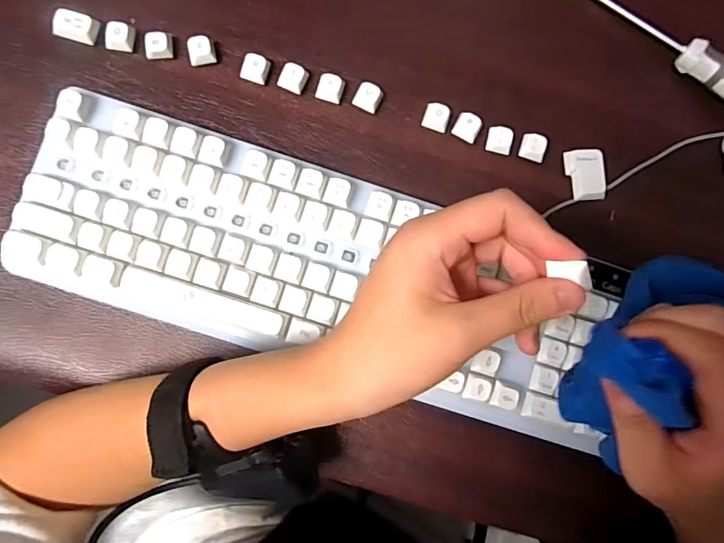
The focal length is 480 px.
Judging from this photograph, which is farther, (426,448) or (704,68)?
(704,68)

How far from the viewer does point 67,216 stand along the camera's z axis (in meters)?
0.307

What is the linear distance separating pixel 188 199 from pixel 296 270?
8.7cm

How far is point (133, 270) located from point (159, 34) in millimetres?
166

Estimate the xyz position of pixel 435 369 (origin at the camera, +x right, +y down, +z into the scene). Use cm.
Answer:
(3.2, 4.2, 20.1)

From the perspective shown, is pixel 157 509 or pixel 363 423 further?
pixel 157 509

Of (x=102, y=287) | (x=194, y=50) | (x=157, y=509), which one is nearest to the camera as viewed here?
(x=102, y=287)

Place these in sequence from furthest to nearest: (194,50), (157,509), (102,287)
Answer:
(157,509)
(194,50)
(102,287)

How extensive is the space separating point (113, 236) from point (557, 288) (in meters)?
0.265

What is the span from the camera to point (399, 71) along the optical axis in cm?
35.7

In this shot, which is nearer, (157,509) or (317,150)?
(317,150)

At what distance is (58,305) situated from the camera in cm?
31.8

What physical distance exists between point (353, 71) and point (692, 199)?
27.3 cm

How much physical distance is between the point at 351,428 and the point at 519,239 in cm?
18.3

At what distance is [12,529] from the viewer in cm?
24.5

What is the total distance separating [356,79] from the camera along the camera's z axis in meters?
0.351

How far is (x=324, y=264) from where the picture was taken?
1.032 ft

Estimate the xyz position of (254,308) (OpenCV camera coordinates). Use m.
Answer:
(-0.068, 0.024, 0.305)

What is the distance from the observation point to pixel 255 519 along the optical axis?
1.560 feet

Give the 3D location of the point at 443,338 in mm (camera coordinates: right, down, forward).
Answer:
(34, 28, 196)

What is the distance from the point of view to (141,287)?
306 millimetres

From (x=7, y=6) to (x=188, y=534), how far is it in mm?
478

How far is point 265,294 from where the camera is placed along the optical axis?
0.306m
